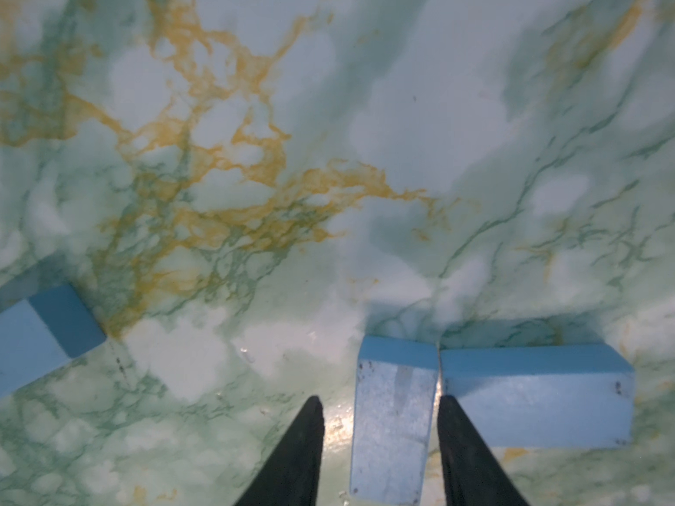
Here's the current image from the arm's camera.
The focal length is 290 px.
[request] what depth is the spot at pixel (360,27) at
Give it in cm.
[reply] 9.2 centimeters
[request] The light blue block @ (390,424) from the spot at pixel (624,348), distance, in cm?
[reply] 8.9 centimeters
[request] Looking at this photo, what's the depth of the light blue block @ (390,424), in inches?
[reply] 4.2 inches
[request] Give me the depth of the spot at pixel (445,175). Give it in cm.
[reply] 9.6 centimeters
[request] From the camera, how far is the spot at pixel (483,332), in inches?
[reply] 4.2 inches
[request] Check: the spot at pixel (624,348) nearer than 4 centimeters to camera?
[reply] nope
